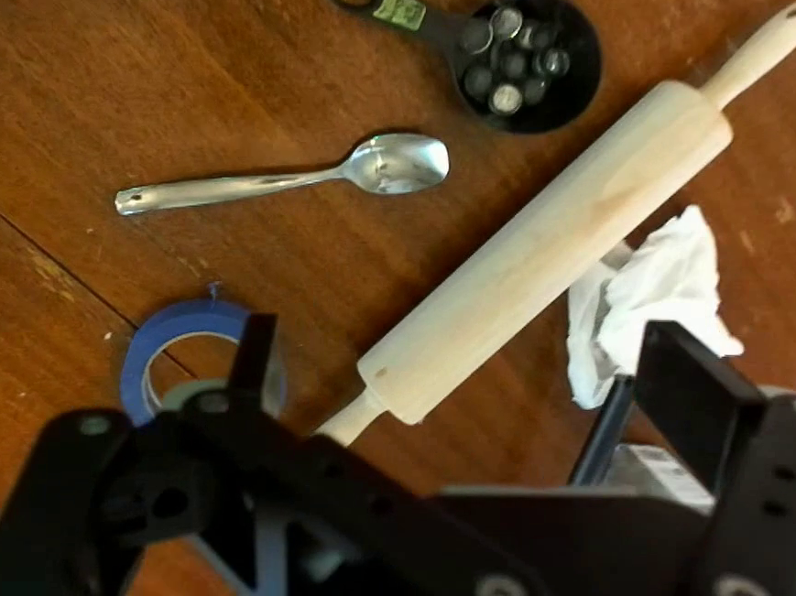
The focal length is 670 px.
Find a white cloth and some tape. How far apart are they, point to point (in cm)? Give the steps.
White cloth: at (664, 294), depth ~ 47.0 cm
Tape: at (133, 372), depth ~ 43.4 cm
Gap in the image plane ~ 36.4 cm
Depth gap = 47.0 - 43.4 = 3.6 cm
Total distance = sqrt(gap in the image plane**2 + depth gap**2) = sqrt(36.4**2 + 3.6**2) = 36.6 cm
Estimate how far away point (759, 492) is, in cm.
8.7
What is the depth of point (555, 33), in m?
0.401
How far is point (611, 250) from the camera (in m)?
0.473
